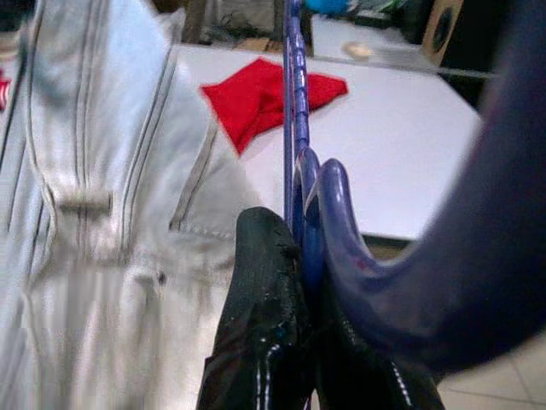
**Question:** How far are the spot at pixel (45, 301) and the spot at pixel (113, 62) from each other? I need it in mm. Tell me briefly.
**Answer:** That's roughly 169 millimetres.

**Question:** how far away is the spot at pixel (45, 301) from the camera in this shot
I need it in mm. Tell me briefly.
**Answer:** Close to 242 millimetres.

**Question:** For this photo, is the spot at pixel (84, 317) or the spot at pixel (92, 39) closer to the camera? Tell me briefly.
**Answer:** The spot at pixel (92, 39) is in front.

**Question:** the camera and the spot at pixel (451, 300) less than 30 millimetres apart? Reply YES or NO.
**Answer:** NO

